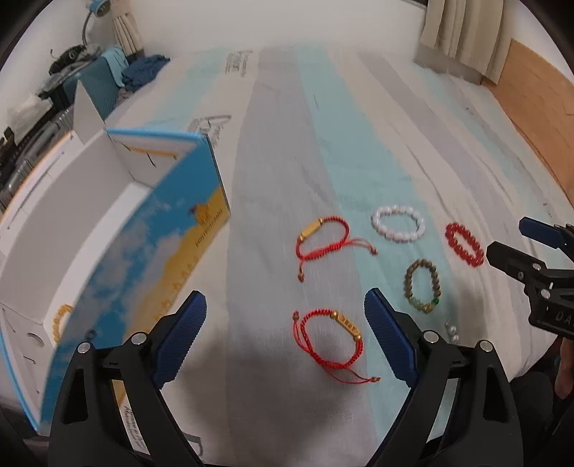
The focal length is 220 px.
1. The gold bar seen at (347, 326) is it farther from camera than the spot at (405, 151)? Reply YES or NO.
NO
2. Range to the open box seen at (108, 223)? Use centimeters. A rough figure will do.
27 centimeters
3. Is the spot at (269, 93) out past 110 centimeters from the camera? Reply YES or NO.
NO
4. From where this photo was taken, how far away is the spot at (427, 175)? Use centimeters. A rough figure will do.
34 centimeters
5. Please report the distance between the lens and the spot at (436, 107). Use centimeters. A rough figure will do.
55 centimeters
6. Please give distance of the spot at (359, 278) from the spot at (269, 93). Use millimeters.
532 millimeters
